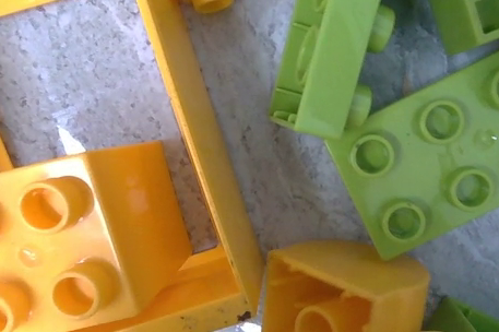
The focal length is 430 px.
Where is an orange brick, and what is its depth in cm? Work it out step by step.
Position in the image: (73, 240)
Edge pixels: (48, 162), (86, 327)
Span in the image = √((86 − 48)² + (327 − 162)²) = 169 px
Real span ≈ 3.1 cm
Distance = focal length × real span / span in the image = 430 × 3.1 / 169 = 7.9 cm
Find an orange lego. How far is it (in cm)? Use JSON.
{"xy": [343, 309], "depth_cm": 9.2}
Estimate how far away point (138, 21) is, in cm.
10.6
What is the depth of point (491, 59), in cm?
9.0
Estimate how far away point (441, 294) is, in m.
0.119
